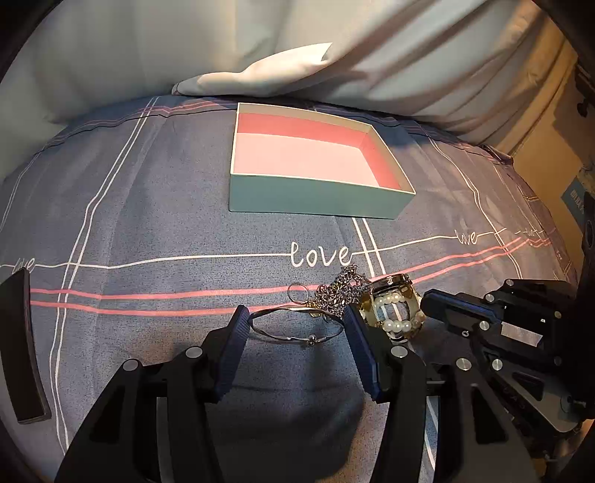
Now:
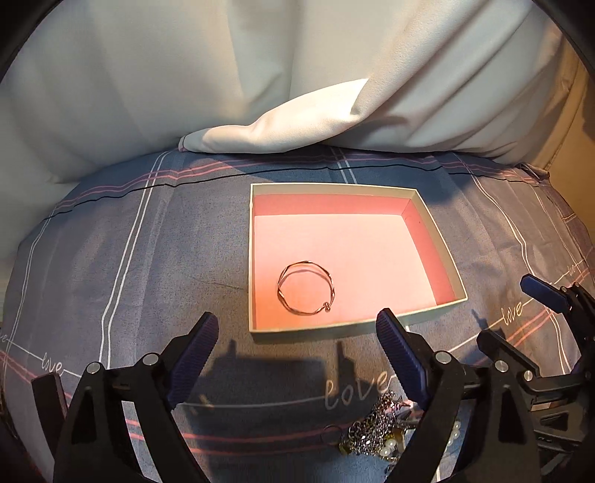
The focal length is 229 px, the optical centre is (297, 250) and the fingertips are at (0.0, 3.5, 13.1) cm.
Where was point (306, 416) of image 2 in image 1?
[273, 271]
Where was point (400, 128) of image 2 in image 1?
[362, 82]
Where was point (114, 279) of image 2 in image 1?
[104, 178]
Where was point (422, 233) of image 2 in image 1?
[376, 156]
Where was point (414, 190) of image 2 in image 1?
[370, 125]
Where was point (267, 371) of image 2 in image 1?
[238, 229]
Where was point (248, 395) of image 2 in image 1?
[220, 248]
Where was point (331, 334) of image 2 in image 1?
[298, 199]
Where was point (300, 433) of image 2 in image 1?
[267, 288]
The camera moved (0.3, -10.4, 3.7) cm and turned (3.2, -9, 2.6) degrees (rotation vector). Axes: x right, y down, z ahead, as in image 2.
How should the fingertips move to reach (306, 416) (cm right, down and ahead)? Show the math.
Match in image 1: (273, 271)
Lens distortion: too large to triangulate
Estimated depth ≈ 14.6 cm
Right of the camera ≈ 0.7 cm
Down from the camera ≈ 13.2 cm
From the fingertips = (right, down, depth) - fingertips = (0.7, 13.2, 14.6) - (0.0, 3.5, 13.1) = (0.7, 9.7, 1.5) cm
Between the fingers? no
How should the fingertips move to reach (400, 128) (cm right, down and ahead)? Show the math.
Match in image 1: (362, 82)
Lens distortion: too large to triangulate
Estimated depth ≈ 24.9 cm
Right of the camera ≈ 13.6 cm
Down from the camera ≈ -16.1 cm
From the fingertips = (right, down, depth) - fingertips = (13.6, -16.1, 24.9) - (0.0, 3.5, 13.1) = (13.6, -19.6, 11.8) cm
Between the fingers? no
